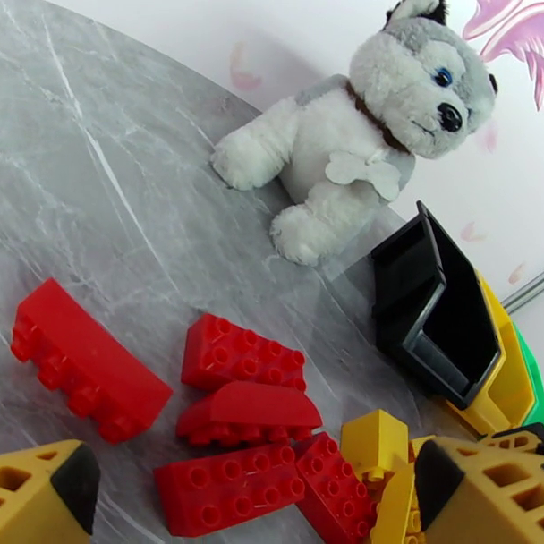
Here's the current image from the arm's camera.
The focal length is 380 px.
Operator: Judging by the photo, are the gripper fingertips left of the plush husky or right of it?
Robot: Left
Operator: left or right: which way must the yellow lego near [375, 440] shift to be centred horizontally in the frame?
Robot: Left
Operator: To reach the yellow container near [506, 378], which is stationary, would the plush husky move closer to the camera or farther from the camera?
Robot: Farther
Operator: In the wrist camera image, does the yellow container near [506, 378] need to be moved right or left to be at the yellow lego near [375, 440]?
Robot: Left
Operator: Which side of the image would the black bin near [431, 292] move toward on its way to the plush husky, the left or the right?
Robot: Left
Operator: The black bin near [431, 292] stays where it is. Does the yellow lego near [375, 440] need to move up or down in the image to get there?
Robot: Up
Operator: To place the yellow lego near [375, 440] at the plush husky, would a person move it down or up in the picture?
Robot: Up
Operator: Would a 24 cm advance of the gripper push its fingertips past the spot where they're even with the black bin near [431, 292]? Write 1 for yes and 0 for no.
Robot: 1
